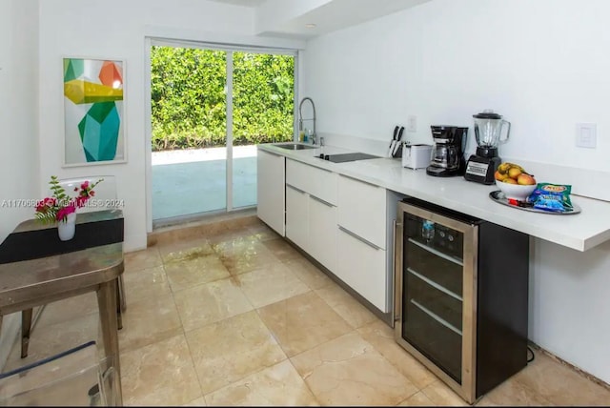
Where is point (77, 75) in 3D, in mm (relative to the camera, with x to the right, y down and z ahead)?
(-1877, -1059, 3072)

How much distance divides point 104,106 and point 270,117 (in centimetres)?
173

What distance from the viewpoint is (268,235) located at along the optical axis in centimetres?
395

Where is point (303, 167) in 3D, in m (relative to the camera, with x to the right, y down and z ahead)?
(-0.01, -0.30, 3.09)

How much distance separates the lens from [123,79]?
3258mm

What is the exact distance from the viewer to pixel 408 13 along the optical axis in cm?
274

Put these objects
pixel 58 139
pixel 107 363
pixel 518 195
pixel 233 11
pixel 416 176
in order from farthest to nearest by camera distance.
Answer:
pixel 233 11
pixel 58 139
pixel 416 176
pixel 518 195
pixel 107 363

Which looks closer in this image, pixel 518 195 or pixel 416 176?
pixel 518 195

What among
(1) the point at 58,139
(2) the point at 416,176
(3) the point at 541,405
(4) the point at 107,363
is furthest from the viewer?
(1) the point at 58,139

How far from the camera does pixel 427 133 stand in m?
2.70

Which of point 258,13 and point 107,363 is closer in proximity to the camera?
point 107,363

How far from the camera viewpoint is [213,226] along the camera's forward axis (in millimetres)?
4039

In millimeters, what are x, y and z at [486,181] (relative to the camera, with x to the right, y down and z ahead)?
(1000, -123, 2049)

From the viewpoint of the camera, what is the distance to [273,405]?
50 centimetres

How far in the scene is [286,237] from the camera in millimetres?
3531

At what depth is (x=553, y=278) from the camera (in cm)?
194

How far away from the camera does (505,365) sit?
174 cm

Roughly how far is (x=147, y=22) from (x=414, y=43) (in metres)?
2.33

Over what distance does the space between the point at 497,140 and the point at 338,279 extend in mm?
1446

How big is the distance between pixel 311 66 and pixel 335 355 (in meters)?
3.15

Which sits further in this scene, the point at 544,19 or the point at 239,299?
the point at 239,299

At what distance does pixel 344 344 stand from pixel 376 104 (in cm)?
199

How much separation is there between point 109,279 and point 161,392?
1080mm
